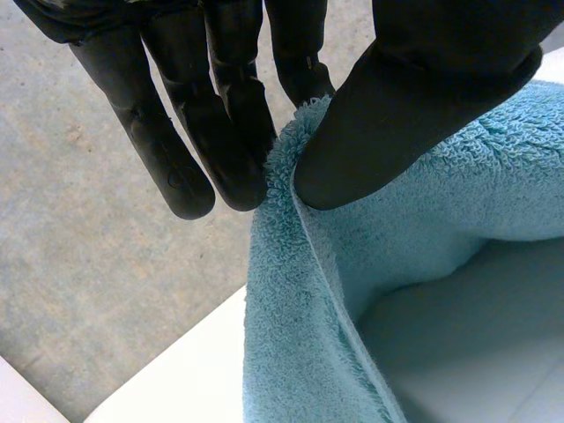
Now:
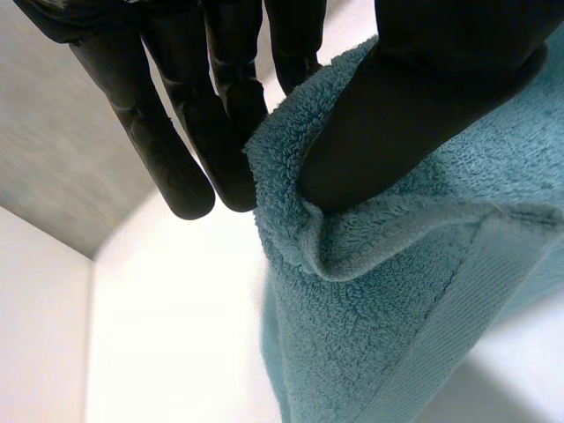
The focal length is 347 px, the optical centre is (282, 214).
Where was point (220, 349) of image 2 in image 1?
out of view
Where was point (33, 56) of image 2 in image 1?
[77, 219]
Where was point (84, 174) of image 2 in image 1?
[93, 329]
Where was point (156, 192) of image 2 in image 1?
[162, 353]
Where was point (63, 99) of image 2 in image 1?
[92, 255]
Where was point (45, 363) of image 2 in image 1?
out of view
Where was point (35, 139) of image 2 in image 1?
[57, 291]
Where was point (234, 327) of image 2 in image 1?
out of view
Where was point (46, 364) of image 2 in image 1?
out of view
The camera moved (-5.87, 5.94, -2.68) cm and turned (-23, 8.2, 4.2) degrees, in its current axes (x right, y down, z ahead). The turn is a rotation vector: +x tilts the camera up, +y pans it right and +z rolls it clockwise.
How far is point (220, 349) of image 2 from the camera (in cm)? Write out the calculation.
Match in image 1: out of view, so can't triangulate
Depth by eye ~ 31.7 cm
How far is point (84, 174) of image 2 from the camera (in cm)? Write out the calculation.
Match in image 1: (93, 329)
Lens distortion: small
Without the rotation = (93, 329) rotated by (23, -8.2, -4.2) degrees = (41, 205)
Shift in x = 41 - 84 = -43 px
Pixels from centre = 41 - 282 = -241 px
Depth = (focal length * move right - pixels from centre * move ahead) / shift = (347 * (-5.87) - (-241) * (-2.68)) / (-43) = (-2036.89 - 645.88) / (-43) = -2682.77 / (-43) = 62.4 cm
